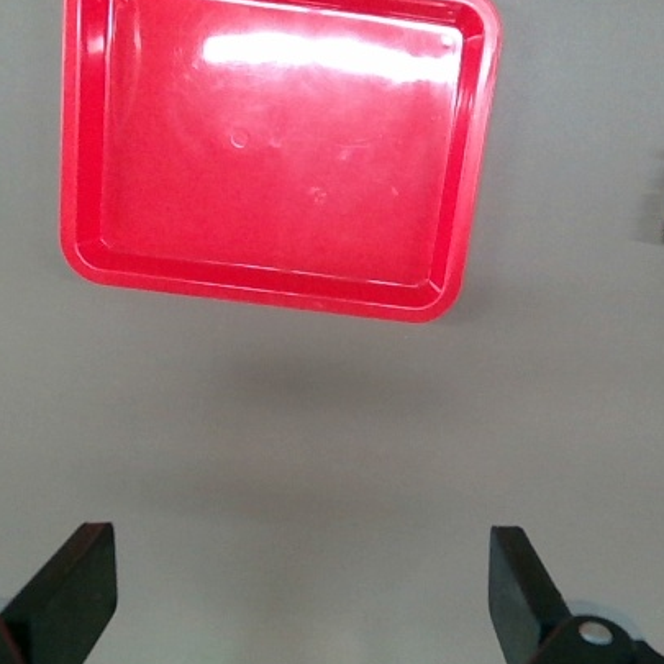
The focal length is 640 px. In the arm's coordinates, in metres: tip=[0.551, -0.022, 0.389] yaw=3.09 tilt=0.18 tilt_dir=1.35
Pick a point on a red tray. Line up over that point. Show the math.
Red tray: at (276, 118)
Going straight down, the gripper lands at: (345, 251)
Gap right in the picture ~ -0.055 m
Gap up in the picture ~ 0.111 m
Picture right, in the arm's axes = (cos(yaw), sin(yaw)) = (cos(3.09), sin(3.09)) = (-0.999, 0.052)
Picture up, in the arm's axes = (-sin(yaw), cos(yaw)) = (-0.052, -0.999)
Move = gap right * picture right + gap up * picture up = -0.055 * (-0.999, 0.052) + 0.111 * (-0.052, -0.999) = (0.049, -0.114) m
Goal = tip + move = (0.551, -0.022) + (0.049, -0.114) = (0.600, -0.136) m
Length of the move = sqrt(0.049**2 + (-0.114)**2) = 0.124 m
Lined up before moving (within 0.02 m)? 0.124 >= 0.02, so no
